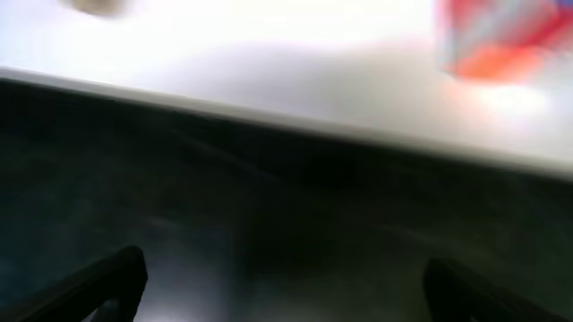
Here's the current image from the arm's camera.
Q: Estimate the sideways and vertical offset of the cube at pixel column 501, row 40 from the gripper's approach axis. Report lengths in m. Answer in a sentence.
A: The alignment correction needed for the cube at pixel column 501, row 40 in the tool frame is 0.125 meters right and 0.057 meters up.
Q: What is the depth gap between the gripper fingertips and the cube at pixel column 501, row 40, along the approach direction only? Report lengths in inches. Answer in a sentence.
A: Along the gripper's pointing direction, the cube at pixel column 501, row 40 lies ahead of the fingertips by 4.5 inches.
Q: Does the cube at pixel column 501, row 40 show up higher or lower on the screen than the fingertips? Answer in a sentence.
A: The cube at pixel column 501, row 40 is higher in the picture.
